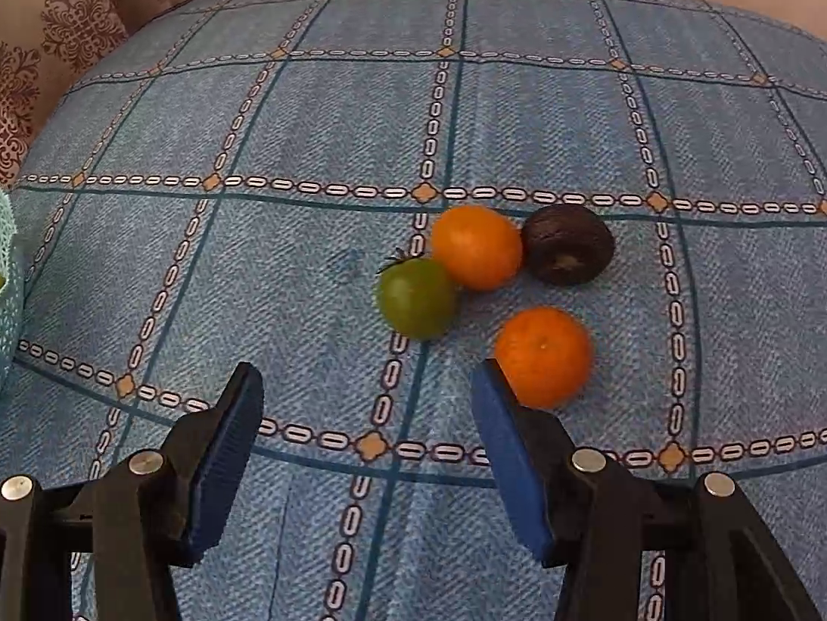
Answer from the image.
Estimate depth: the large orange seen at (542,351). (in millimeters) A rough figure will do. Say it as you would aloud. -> one hundred fifty-six millimetres
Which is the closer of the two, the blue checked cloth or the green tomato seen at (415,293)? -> the green tomato
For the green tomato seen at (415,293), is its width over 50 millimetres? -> no
